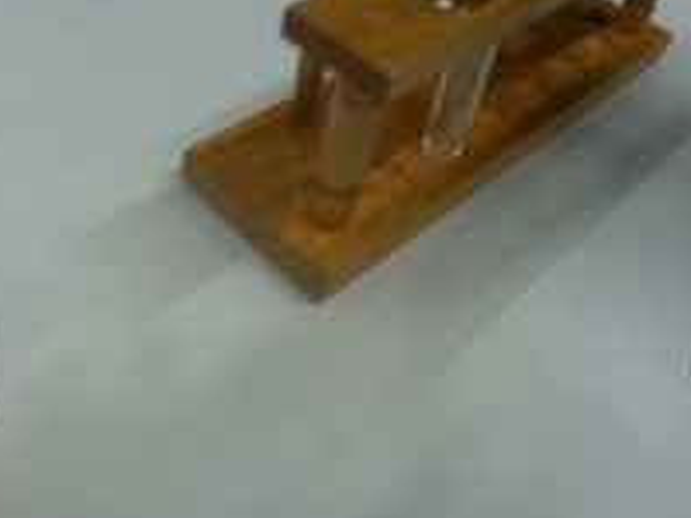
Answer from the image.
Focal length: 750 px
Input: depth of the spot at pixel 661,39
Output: 358 mm, roughly.
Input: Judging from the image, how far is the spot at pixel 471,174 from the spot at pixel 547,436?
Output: Best guess: 93 mm.
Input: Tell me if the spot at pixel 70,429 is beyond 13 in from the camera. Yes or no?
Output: no
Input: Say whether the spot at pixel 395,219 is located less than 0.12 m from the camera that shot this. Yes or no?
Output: no
